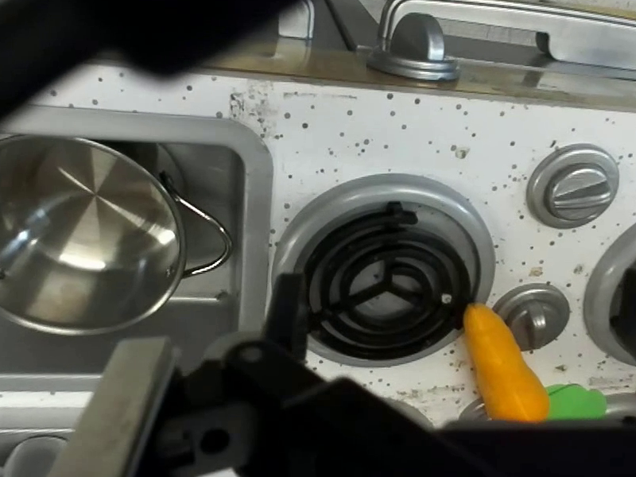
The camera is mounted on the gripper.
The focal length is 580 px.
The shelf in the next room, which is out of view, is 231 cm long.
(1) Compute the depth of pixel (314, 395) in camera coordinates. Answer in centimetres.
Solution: 9.4
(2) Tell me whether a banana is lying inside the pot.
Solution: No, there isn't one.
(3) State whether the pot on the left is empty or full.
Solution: The pot is empty.
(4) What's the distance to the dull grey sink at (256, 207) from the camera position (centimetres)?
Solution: 31.2
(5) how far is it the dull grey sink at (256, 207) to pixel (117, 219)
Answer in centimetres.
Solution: 9.5
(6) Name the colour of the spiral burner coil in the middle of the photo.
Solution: The burner coil is black.
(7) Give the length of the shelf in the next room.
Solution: The shelf in the next room is 231 cm long.
